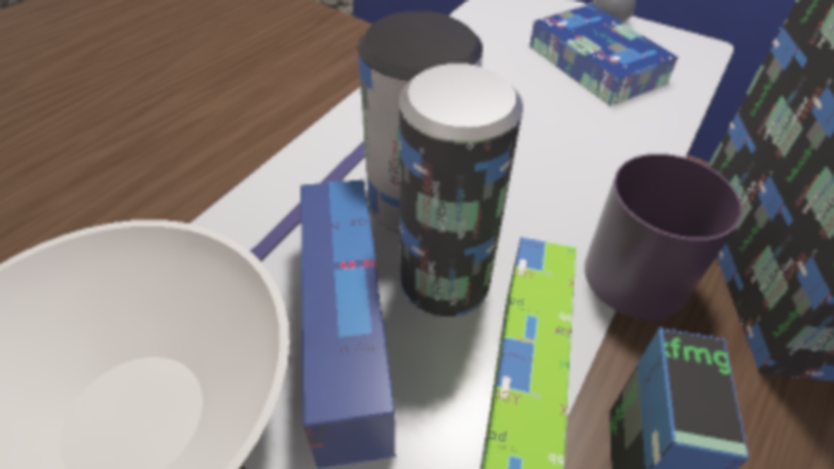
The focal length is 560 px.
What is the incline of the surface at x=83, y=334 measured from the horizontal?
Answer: 44°
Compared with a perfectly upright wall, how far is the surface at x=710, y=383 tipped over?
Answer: 90°
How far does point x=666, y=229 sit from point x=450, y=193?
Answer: 6.8 in
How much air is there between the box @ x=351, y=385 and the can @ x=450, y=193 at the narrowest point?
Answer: 0.6 in
